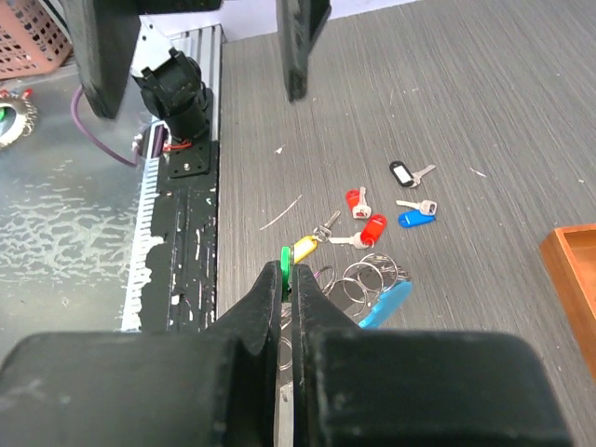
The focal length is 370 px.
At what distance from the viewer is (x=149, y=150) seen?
2.082 ft

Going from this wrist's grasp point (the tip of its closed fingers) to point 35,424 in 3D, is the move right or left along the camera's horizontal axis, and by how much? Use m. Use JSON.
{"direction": "left", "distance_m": 0.019}

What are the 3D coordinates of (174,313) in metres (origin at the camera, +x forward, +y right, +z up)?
(0.477, -0.155, -0.112)

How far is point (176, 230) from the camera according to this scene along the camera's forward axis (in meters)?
0.54

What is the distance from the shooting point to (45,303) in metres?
0.52

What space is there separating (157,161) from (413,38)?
19.98 inches

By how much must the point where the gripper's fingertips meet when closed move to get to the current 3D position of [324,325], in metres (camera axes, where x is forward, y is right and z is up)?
(-0.065, 0.009, -0.005)

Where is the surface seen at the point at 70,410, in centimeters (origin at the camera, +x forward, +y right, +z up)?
(3.1, -1.9, -1.5)

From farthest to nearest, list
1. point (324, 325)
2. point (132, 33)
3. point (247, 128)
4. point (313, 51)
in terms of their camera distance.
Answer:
1. point (313, 51)
2. point (247, 128)
3. point (132, 33)
4. point (324, 325)

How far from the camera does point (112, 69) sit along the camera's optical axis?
11.2cm

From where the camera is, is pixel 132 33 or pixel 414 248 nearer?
pixel 132 33

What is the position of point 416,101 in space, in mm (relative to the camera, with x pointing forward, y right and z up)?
(585, 199, 202)

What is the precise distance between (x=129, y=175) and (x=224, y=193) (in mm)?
181

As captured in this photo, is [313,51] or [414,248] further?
[313,51]

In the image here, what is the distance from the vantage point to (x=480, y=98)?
56.5 cm

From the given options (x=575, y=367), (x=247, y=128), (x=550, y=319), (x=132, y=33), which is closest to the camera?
(x=132, y=33)

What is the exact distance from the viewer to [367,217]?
0.49 meters

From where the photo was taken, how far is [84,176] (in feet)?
2.07

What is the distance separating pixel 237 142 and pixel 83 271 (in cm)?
30.9

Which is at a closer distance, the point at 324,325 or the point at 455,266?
the point at 324,325

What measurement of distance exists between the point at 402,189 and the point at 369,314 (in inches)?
7.27

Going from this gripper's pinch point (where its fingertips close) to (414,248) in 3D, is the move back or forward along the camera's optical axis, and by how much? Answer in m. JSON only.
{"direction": "forward", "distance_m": 0.315}

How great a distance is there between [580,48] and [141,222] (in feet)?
2.44

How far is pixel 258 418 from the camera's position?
6.8cm

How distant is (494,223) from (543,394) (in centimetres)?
49.0

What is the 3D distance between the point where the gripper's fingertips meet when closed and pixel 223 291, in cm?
35.0

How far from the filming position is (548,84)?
55.5 centimetres
